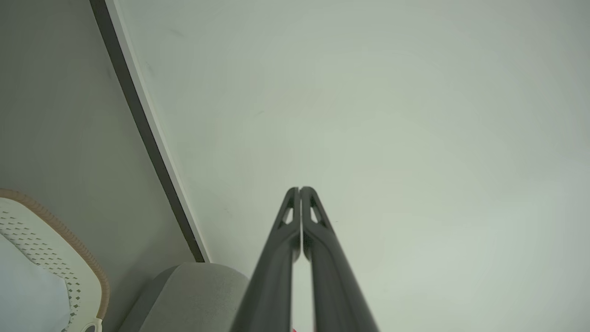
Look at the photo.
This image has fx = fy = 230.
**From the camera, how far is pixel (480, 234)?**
0.806 m.

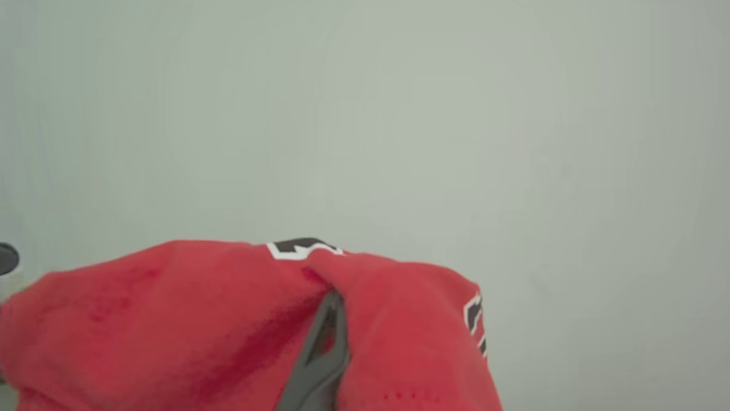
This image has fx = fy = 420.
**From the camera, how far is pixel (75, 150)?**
0.689 m.

